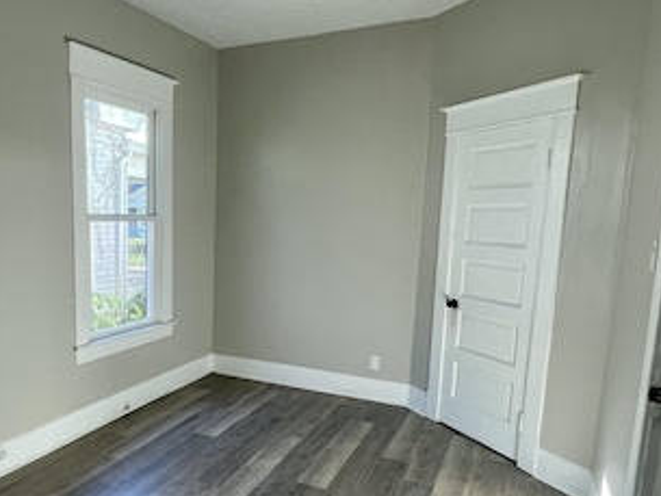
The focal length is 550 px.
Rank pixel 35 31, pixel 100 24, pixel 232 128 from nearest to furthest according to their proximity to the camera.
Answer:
pixel 35 31 < pixel 100 24 < pixel 232 128

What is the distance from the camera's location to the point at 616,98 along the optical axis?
9.93 feet

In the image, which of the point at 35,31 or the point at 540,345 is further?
the point at 540,345

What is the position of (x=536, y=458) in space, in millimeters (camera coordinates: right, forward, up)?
(1068, 3277, -1177)

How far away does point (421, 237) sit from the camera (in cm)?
420

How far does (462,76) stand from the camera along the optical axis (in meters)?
3.90

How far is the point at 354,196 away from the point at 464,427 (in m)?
1.80

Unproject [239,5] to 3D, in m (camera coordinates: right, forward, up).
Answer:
(-0.64, 3.65, 1.56)

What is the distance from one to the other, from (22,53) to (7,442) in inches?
81.1

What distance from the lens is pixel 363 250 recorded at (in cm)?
434

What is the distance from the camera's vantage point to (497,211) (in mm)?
3643

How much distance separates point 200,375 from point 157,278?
3.54 feet

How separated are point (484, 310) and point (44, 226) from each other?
8.84 ft

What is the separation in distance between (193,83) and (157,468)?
2897 millimetres

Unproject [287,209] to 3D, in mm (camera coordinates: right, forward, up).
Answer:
(-405, 4482, 299)

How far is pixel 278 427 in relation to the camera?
3597 mm

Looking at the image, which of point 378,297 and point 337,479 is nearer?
point 337,479

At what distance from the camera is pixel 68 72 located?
2.91 meters

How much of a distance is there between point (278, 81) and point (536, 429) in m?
3.02

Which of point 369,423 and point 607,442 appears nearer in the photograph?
point 607,442

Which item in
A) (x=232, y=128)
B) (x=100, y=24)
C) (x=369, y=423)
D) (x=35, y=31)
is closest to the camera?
(x=35, y=31)

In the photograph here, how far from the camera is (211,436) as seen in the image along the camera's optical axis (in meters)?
3.32

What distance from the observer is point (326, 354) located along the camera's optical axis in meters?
4.44
